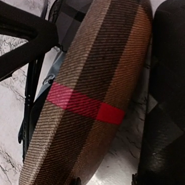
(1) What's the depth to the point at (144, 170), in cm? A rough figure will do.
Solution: 9 centimetres
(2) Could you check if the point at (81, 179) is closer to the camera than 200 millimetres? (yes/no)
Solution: yes
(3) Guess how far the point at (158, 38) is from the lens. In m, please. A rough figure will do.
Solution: 0.10 metres
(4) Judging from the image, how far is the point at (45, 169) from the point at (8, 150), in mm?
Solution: 151 millimetres
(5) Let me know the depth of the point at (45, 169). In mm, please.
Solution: 70 millimetres
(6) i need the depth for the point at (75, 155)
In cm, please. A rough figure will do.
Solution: 8 centimetres
